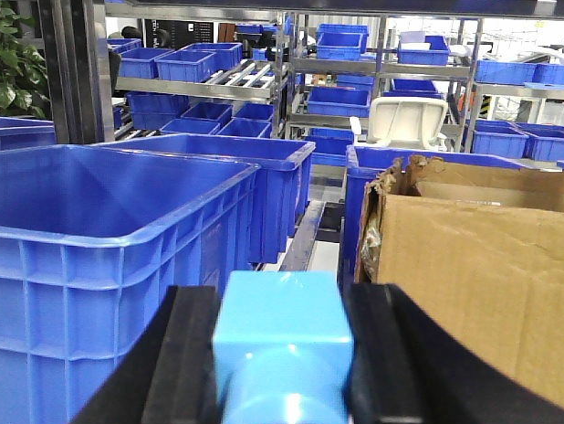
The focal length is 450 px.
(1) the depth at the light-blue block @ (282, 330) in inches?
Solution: 3.7
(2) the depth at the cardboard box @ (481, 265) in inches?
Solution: 13.5
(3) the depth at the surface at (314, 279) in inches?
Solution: 4.4
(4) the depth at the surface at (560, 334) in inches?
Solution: 13.4
